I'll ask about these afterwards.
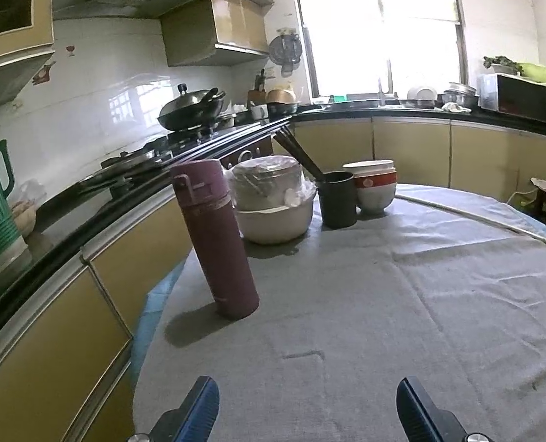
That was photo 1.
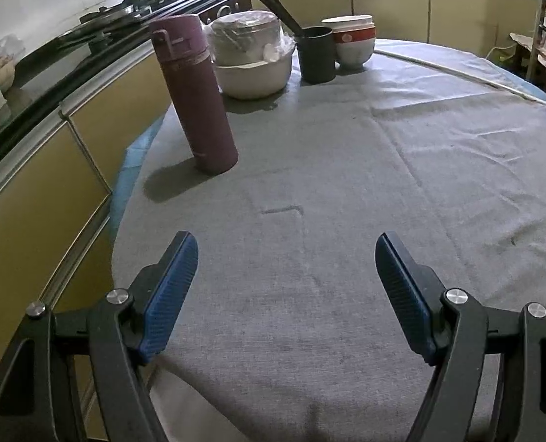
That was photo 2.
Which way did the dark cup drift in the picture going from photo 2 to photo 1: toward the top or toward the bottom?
Toward the bottom
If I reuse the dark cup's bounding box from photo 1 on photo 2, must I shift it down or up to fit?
Up
